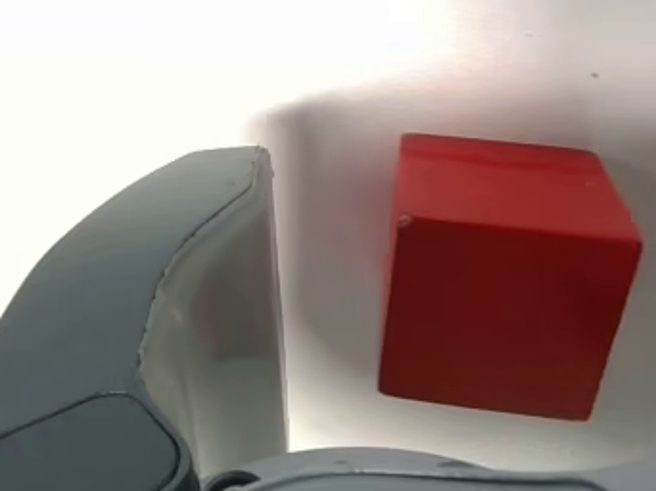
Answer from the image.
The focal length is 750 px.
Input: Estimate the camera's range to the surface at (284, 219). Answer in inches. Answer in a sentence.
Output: Its depth is about 6.9 inches.
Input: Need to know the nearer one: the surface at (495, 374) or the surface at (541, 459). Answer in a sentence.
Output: The surface at (495, 374) is nearer the lens.
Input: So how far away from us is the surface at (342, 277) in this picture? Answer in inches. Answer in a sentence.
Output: It's about 7.2 inches away.
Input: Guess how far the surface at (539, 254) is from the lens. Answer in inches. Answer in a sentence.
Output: The camera is 5.0 inches from the surface at (539, 254).
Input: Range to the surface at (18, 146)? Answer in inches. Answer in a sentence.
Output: The surface at (18, 146) sits about 6.8 inches away.
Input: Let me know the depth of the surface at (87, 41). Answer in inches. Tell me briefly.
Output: Roughly 6.2 inches from the viewpoint.
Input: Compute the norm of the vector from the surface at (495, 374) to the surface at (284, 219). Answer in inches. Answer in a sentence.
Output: I'd say 2.5 inches.
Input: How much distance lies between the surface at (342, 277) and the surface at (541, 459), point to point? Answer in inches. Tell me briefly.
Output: Approximately 3.0 inches.
